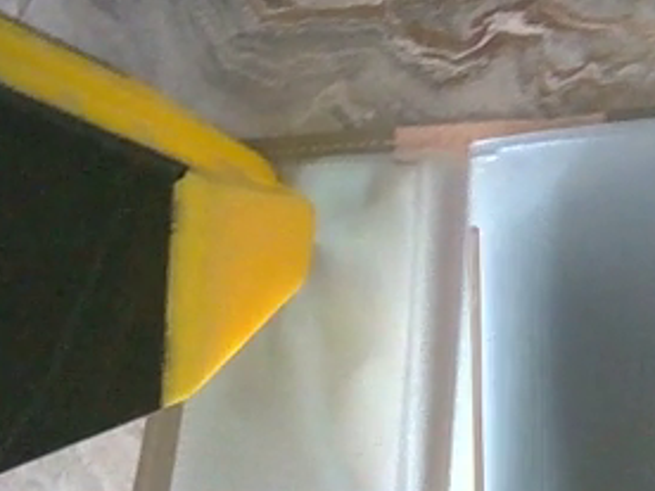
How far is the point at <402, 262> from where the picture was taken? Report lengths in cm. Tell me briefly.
The camera is separated from the point at <402, 262> by 16.1 cm.

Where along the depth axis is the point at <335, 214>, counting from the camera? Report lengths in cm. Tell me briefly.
From the viewpoint of this photo, the point at <335, 214> is 17.4 cm away.

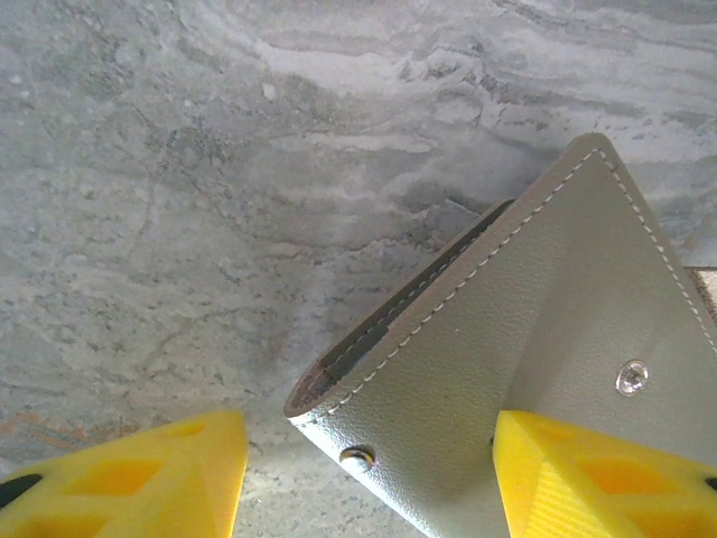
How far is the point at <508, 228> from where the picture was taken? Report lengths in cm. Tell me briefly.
The camera is separated from the point at <508, 228> by 8.3 cm.

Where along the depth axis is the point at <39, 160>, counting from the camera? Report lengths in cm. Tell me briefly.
From the viewpoint of this photo, the point at <39, 160> is 7.6 cm away.

